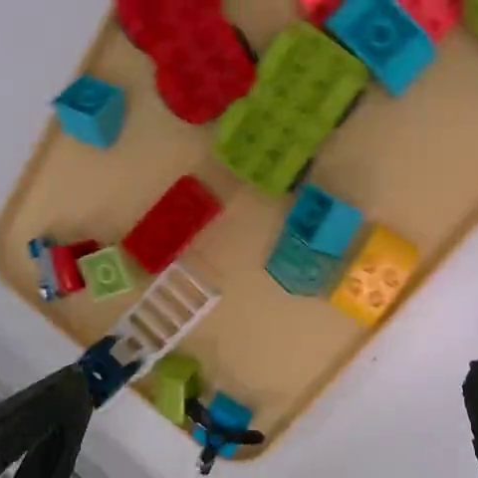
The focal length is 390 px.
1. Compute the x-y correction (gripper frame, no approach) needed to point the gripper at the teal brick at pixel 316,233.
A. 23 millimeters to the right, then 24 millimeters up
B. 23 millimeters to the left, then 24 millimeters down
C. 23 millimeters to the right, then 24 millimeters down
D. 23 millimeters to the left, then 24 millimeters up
C.
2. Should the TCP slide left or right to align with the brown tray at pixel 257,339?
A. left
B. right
A.
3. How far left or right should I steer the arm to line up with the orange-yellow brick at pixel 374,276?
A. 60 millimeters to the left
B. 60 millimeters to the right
B.
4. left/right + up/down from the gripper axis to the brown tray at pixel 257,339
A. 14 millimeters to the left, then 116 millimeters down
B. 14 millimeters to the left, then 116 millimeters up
A.
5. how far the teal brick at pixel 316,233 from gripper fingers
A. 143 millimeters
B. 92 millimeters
A.
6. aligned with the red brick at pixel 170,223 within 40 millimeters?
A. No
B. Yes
A.
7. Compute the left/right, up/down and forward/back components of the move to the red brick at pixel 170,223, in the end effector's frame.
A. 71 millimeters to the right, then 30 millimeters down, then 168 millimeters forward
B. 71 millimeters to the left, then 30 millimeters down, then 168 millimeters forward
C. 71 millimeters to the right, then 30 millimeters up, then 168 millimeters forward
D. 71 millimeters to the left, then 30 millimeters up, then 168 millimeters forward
B.
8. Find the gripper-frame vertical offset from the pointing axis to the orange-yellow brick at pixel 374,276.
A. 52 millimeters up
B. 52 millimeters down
B.
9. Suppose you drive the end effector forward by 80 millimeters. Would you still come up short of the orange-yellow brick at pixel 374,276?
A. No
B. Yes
B.
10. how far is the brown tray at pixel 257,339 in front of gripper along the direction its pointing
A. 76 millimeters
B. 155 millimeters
B.
